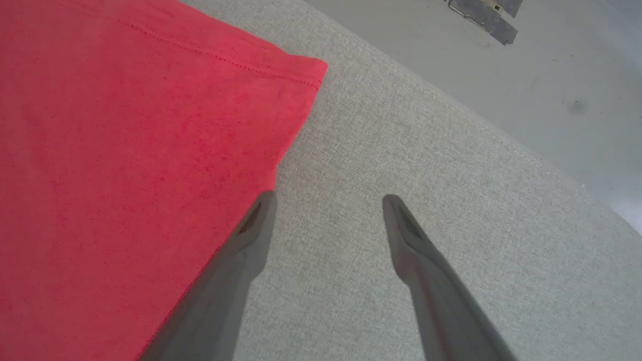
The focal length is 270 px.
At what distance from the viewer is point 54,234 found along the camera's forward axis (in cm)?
14.8

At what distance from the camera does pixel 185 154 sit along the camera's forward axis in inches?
6.37

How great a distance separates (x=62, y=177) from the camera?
0.150 m

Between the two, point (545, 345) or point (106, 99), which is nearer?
point (106, 99)

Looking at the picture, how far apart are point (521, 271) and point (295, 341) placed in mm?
184

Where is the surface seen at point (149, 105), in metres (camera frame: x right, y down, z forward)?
(-0.104, -0.045, 0.158)

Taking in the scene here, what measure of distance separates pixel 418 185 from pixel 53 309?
244 mm

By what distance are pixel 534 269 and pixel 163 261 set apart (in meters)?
0.277

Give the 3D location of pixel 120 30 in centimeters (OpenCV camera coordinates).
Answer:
(-12.3, -9.2, 15.6)

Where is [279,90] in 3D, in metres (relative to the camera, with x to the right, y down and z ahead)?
(-0.027, -0.058, 0.172)

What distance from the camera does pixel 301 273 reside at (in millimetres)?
177

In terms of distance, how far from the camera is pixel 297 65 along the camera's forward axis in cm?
17.4

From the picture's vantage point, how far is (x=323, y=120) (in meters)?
0.184

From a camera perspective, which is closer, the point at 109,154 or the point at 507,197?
the point at 109,154

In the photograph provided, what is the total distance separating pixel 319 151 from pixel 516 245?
0.177m

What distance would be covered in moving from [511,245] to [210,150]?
0.238m

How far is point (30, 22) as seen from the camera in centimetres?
14.7

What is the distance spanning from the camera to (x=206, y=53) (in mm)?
164

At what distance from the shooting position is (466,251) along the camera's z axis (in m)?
0.203

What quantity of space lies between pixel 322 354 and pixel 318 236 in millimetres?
80

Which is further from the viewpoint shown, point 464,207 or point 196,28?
point 464,207
